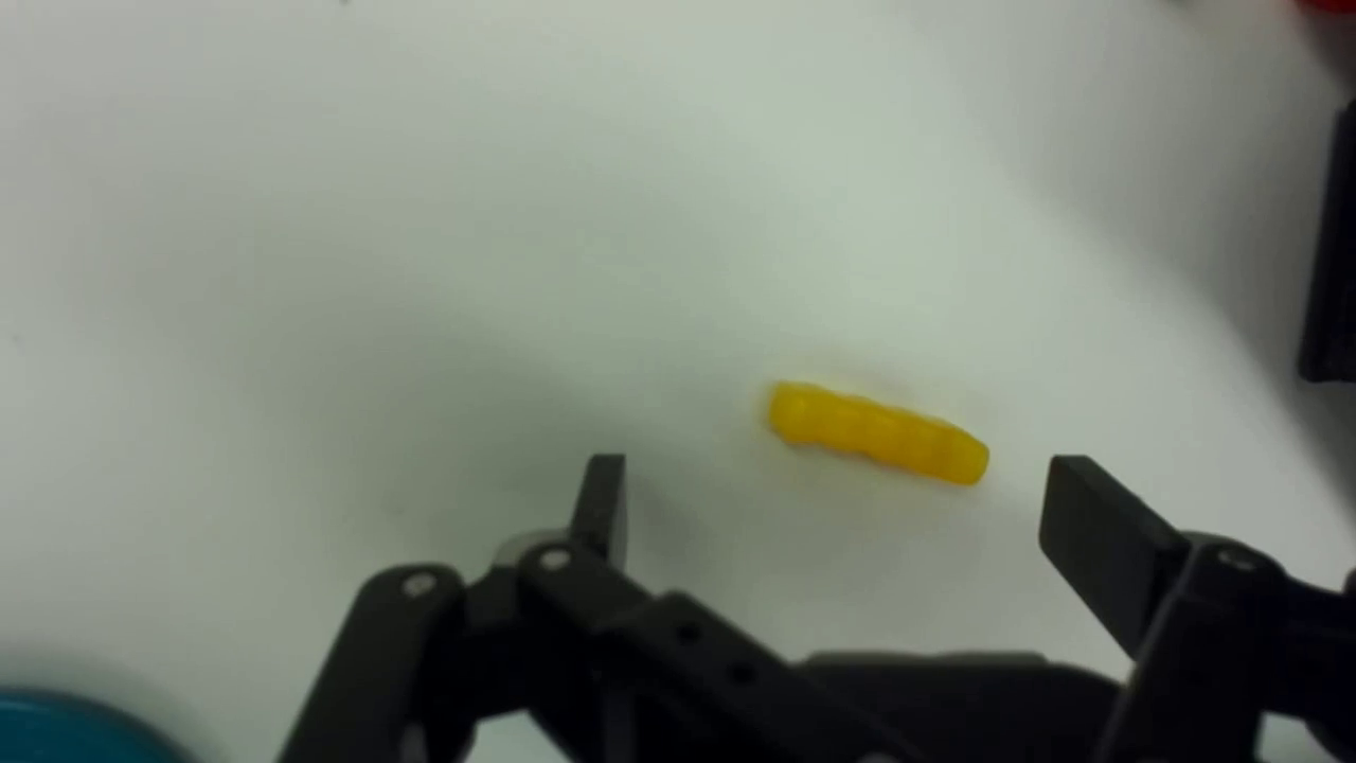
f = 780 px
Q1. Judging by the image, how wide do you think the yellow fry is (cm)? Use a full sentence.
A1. The width across the yellow fry works out to 1.3 centimeters.

